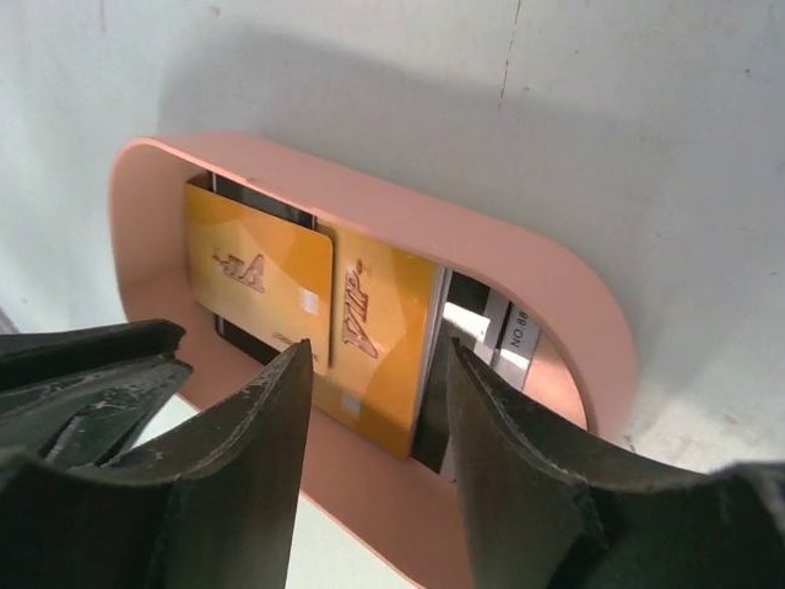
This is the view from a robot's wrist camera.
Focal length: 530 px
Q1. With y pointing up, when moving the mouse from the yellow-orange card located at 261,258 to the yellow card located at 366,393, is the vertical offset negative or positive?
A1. negative

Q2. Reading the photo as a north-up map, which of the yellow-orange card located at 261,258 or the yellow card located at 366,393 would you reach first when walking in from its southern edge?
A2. the yellow card

